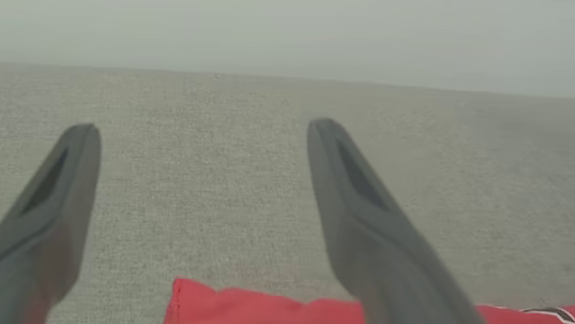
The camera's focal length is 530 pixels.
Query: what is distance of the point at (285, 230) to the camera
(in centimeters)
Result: The depth is 33.2 cm.
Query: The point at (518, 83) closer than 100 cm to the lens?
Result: Yes
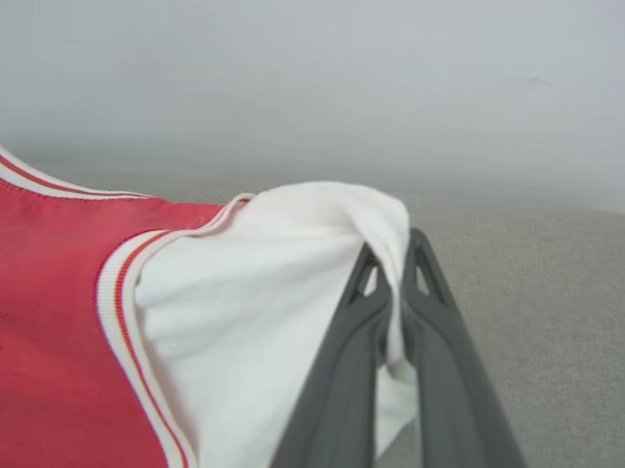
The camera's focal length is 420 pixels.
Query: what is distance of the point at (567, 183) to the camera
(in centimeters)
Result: The depth is 55.3 cm.
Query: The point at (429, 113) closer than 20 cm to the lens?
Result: No
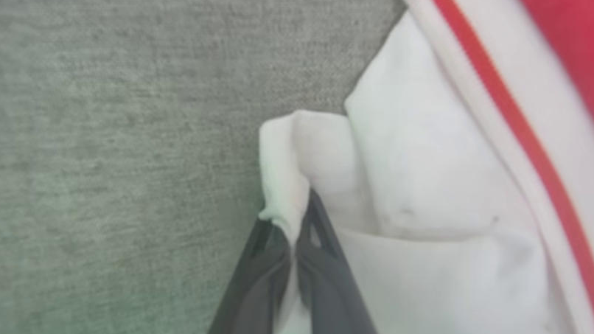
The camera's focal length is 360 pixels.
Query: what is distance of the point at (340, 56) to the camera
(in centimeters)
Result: The depth is 8.7 cm.
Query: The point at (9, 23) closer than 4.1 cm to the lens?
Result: No
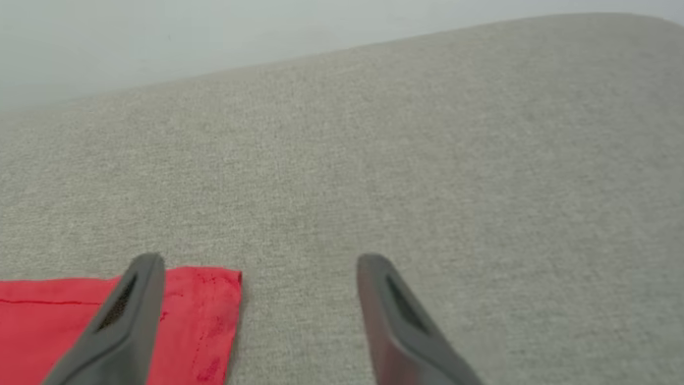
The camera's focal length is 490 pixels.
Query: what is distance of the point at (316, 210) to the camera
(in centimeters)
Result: The depth is 23.4 cm.
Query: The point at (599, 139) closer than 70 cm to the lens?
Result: Yes
